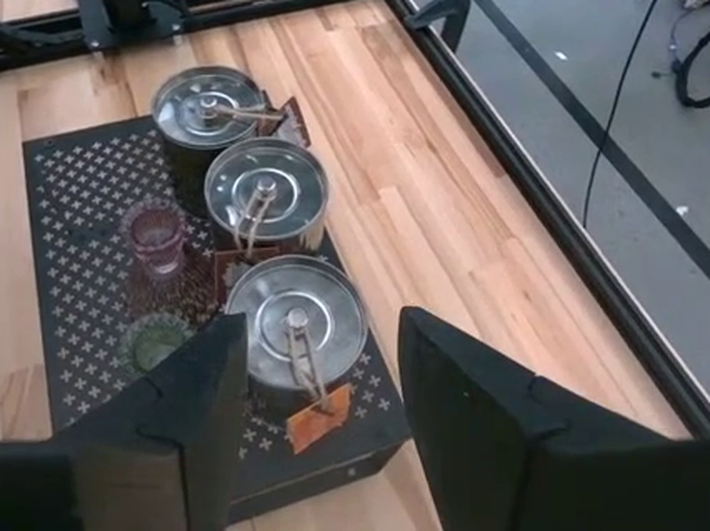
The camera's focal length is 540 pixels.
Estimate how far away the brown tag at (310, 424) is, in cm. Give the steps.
Real size ~ 3.7 cm
Edges: (289, 439), (349, 399)
Size in pixels = sqrt((349 - 289)**2 + (439 - 399)**2) = 72 px
Distance from the camera = focal length * real size / size in pixels = 540 * 3.7 / 72 = 27.8 cm
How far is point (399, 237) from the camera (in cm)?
57.8
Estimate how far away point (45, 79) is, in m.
0.692
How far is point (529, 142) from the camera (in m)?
1.783
